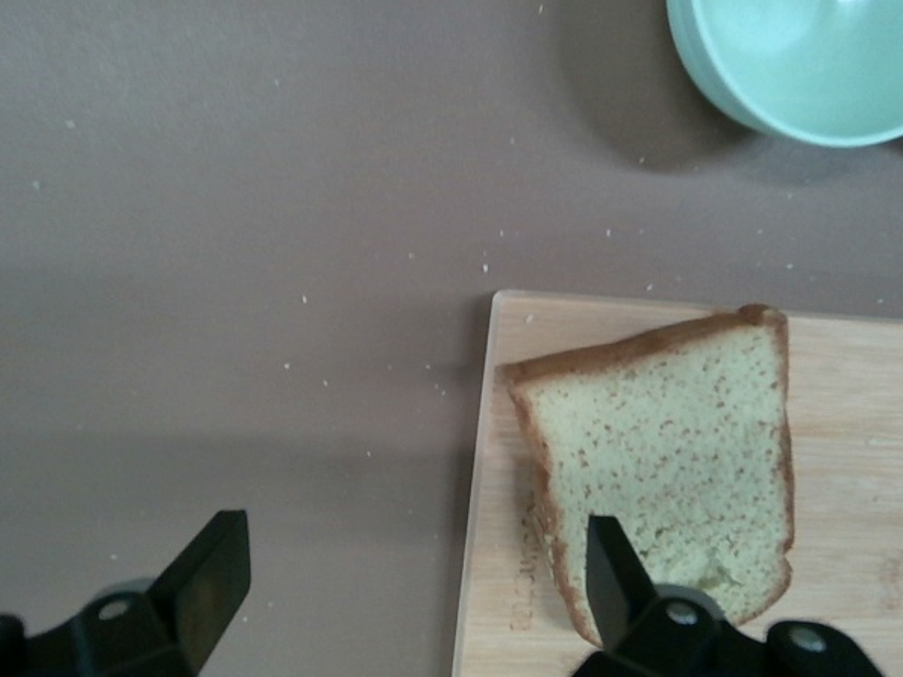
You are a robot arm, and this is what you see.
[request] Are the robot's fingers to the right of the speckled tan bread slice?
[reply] No
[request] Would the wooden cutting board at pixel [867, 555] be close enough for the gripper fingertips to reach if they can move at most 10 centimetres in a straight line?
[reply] No
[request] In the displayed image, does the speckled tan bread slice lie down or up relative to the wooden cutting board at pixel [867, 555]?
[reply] up
